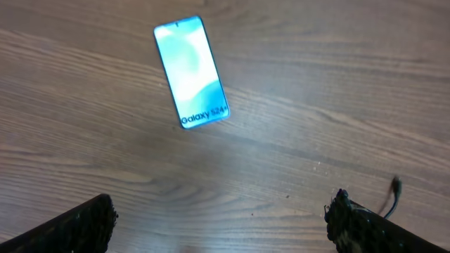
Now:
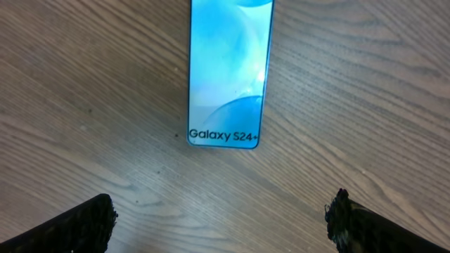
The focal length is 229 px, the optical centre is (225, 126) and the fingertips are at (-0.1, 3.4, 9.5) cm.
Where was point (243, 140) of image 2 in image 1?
[219, 113]
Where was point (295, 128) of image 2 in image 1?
[250, 94]
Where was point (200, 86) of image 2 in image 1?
[178, 88]
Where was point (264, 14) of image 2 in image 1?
[200, 34]
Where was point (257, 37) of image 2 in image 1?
[202, 48]
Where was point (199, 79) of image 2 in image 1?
[176, 84]
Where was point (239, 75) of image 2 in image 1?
[199, 72]
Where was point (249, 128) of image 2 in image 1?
[219, 103]
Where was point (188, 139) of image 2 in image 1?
[182, 126]
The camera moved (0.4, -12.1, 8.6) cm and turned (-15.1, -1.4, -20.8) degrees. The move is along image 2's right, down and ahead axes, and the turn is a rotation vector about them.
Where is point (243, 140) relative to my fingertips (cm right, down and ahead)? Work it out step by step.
Same point in image 1: (219, 113)
Lens distortion: small
Without the rotation = (219, 113) rotated by (15.1, 1.4, 20.8) degrees = (241, 51)
Disparity in y = 51 - 140 = -89 px
Pixels from centre = 51 - 126 = -75 px
Depth = (focal length * move down - pixels from centre * move ahead) / disparity = (229 * (-12.1) - (-75) * 8.6) / (-89) = (-2770.9 - (-645)) / (-89) = -2125.9 / (-89) = 23.9 cm
Right of the camera = (x - centre x) * depth / focal length = (243 - 225) * 23.9 / 229 = 1.9 cm
Down from the camera = (y - centre y) * depth / focal length = (140 - 126) * 23.9 / 229 = 1.5 cm
Offset = (right, down, depth) - fingertips = (1.9, 1.5, 23.9) - (-0.1, 3.4, 9.5) = (2.0, -1.9, 14.4) cm
Between the fingers? no
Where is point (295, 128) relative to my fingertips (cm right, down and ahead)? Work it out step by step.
Same point in image 1: (250, 94)
Lens distortion: small
Without the rotation = (250, 94) rotated by (15.1, 1.4, 20.8) degrees = (279, 43)
Disparity in y = 43 - 128 = -85 px
Pixels from centre = 43 - 126 = -83 px
Depth = (focal length * move down - pixels from centre * move ahead) / disparity = (229 * (-12.1) - (-83) * 8.6) / (-85) = (-2770.9 - (-713.8)) / (-85) = -2057.1 / (-85) = 24.2 cm
Right of the camera = (x - centre x) * depth / focal length = (295 - 225) * 24.2 / 229 = 7.4 cm
Down from the camera = (y - centre y) * depth / focal length = (128 - 126) * 24.2 / 229 = 0.2 cm
Offset = (right, down, depth) - fingertips = (7.4, 0.2, 24.2) - (-0.1, 3.4, 9.5) = (7.5, -3.2, 14.7) cm
Between the fingers? no
